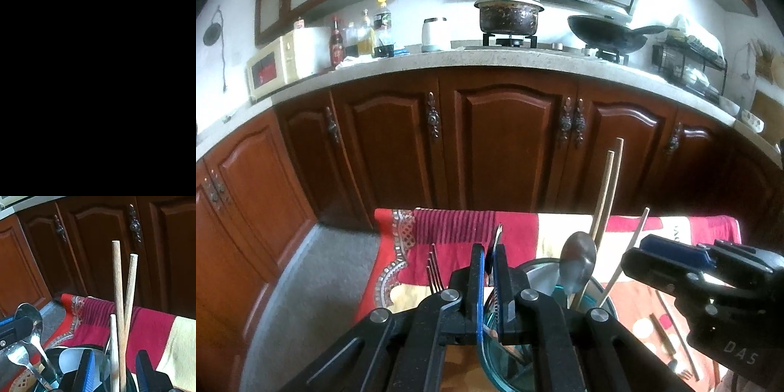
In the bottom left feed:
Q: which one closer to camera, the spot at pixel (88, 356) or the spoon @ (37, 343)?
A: the spot at pixel (88, 356)
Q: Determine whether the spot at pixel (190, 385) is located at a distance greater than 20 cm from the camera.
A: yes
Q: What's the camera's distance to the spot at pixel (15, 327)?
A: 15.9 cm
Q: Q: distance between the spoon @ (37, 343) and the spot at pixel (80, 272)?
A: 88.6 cm
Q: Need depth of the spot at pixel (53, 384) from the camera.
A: 20.3 cm
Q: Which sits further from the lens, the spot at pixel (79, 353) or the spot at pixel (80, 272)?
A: the spot at pixel (80, 272)
